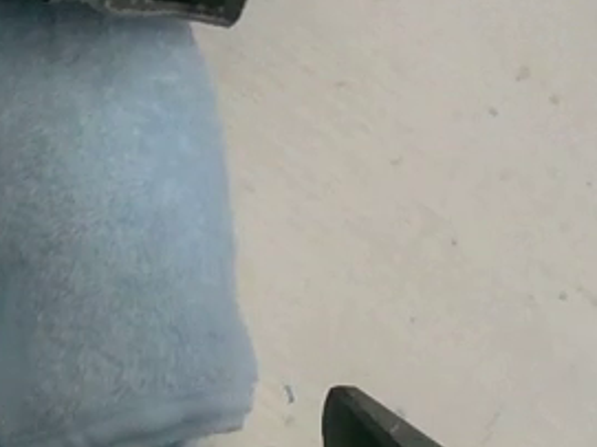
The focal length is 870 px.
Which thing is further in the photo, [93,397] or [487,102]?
[487,102]

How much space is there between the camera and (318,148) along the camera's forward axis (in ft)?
0.892

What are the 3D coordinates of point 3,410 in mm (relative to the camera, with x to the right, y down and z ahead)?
(-63, 40, 176)

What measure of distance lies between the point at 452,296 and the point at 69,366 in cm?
14.7

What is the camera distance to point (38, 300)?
176 mm

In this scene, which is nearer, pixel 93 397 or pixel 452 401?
pixel 93 397

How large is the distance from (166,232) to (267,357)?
0.255 ft

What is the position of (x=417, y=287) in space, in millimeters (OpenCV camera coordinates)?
(36, 20, 280)

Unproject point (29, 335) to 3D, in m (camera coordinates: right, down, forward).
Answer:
(-0.057, 0.024, 0.176)

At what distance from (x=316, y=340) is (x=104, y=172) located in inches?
4.00

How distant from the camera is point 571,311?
30.7 centimetres

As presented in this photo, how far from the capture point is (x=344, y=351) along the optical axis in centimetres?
26.4

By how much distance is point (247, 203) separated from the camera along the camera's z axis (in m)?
0.257

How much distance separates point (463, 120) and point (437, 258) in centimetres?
4.8

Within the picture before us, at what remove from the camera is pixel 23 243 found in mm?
177

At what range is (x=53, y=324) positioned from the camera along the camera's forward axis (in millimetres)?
176

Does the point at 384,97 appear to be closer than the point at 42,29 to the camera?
No

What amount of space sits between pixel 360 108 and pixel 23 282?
0.138m

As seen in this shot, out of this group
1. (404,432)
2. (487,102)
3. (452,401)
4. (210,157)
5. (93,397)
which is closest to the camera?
(404,432)

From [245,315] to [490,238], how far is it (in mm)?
92

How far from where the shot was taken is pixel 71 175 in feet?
0.587

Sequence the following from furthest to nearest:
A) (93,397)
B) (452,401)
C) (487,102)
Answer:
(487,102)
(452,401)
(93,397)

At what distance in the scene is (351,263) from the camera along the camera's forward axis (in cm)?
27.0
